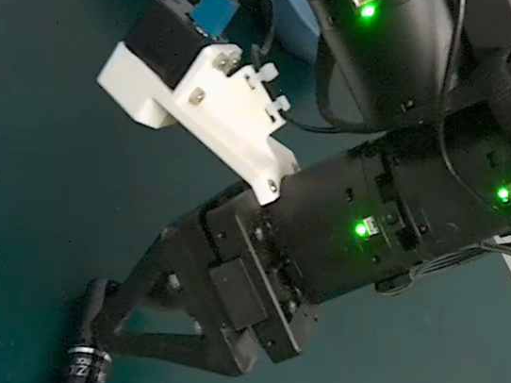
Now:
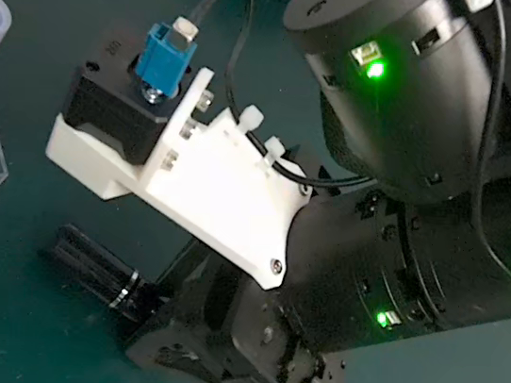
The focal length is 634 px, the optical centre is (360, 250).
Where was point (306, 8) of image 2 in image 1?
moved
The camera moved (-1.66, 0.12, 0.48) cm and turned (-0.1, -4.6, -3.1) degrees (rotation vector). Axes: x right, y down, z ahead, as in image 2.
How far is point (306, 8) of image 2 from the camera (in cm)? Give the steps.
In image 1: it moved, so can't triangulate
Depth by eye ≈ 16.1 cm
